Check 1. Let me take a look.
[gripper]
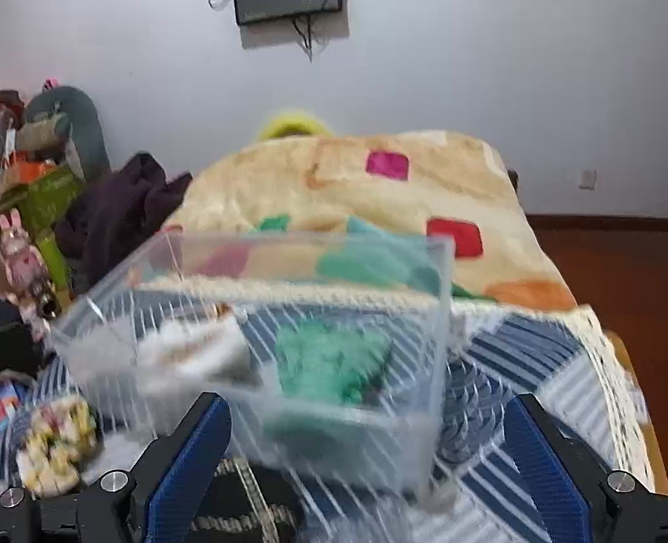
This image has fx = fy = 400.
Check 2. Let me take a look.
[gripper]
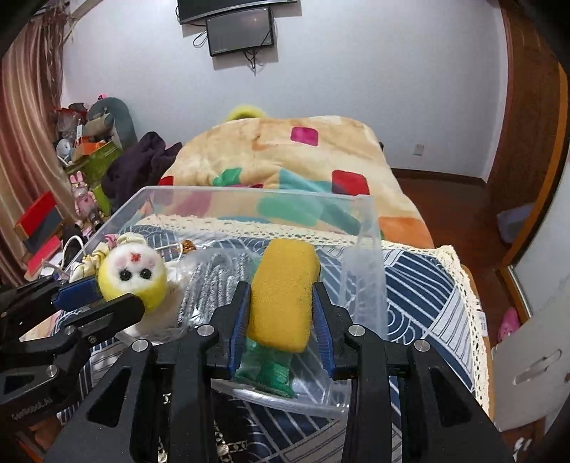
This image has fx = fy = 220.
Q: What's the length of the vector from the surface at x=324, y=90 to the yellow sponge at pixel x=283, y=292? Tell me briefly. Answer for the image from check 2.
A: Roughly 143.3 centimetres in a straight line.
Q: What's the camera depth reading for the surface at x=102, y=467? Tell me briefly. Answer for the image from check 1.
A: Approximately 21.5 centimetres.
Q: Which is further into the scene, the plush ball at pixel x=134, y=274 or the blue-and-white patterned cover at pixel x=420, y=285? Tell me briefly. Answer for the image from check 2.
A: Farther: the blue-and-white patterned cover
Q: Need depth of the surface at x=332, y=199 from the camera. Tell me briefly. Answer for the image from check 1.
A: 67.9 centimetres.
